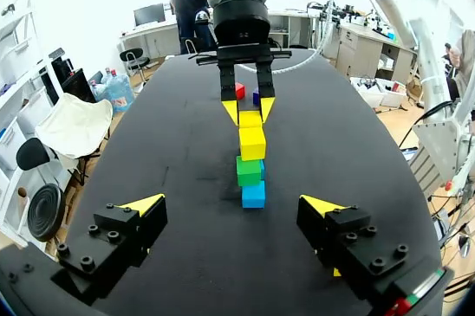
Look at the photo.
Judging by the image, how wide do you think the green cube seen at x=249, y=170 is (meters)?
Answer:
Approximately 0.030m
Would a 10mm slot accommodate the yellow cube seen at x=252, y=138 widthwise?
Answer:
No
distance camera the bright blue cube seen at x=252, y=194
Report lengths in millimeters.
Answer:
Approximately 230mm
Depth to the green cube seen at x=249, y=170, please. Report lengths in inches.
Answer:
Approximately 8.8in
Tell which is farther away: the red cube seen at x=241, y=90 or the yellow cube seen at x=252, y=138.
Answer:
The red cube
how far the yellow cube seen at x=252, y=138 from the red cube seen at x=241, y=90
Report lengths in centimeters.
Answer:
Approximately 24.1cm
